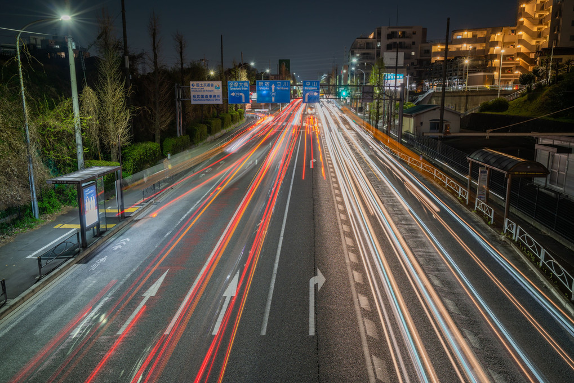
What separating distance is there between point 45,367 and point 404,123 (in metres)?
53.6

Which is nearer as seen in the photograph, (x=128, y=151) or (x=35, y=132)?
(x=35, y=132)

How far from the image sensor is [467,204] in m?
20.8

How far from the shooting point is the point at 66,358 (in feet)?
27.9

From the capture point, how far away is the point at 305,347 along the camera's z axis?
28.8 ft

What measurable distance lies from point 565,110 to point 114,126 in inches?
1803

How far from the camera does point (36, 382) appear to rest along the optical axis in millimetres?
7746

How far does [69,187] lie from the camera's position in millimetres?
20094

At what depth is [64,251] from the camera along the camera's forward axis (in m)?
14.2

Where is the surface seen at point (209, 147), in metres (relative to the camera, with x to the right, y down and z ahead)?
(-9.07, -5.13, 45.09)

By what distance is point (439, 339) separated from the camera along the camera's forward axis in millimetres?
9086

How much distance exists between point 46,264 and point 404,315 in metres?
11.0

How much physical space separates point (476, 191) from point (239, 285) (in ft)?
55.7

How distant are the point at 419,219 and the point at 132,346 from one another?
46.2ft

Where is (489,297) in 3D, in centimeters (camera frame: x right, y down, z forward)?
(586, 305, 1108)

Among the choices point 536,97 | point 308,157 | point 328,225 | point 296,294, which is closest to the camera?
point 296,294

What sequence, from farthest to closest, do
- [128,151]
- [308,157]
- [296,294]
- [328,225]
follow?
[308,157], [128,151], [328,225], [296,294]

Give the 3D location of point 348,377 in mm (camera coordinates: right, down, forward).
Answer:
(1263, 3795, 7820)

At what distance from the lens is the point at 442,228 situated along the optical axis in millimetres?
17141

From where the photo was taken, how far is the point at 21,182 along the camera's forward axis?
18.0m

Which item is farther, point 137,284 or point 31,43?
point 31,43

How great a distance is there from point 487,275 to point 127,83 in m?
29.0

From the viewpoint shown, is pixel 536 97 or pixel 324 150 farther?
pixel 536 97
